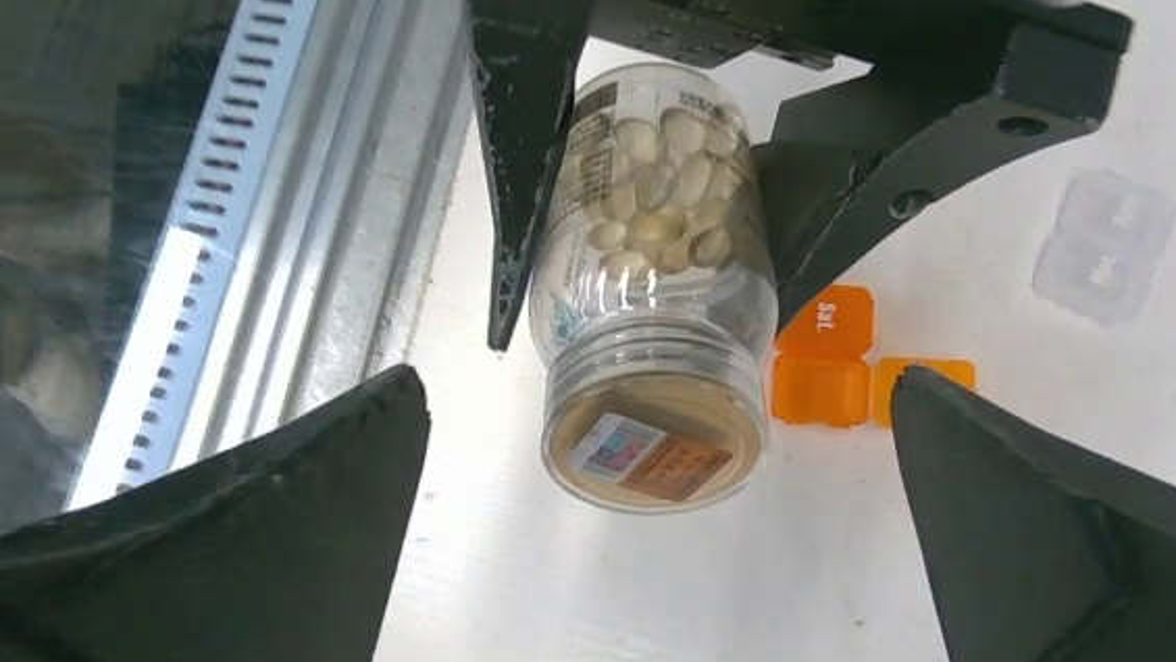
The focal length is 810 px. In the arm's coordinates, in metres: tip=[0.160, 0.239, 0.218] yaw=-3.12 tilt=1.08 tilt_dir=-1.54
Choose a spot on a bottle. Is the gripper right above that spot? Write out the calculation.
Bottle: pixel (654, 294)
Spot straight below the gripper: (661, 384)
Offset right in the image ≈ -0.002 m
Offset up in the image ≈ 0.016 m
Image right, in the arm's axes = (cos(yaw), sin(yaw)) = (cos(-3.12), sin(-3.12)) = (-1.000, -0.022)
Image up, in the arm's axes = (-sin(yaw), cos(yaw)) = (0.022, -1.000)
Move = offset right · image right + offset up · image up = -0.002 · (-1.000, -0.022) + 0.016 · (0.022, -1.000) = (0.002, -0.016) m
Target = tip + move = (0.160, 0.239) + (0.002, -0.016) = (0.162, 0.223) m
Length of the move = √(0.002² + (-0.016)²) = 0.016 m
Lined up (within 0.02 m)? 0.016 < 0.02, so yes
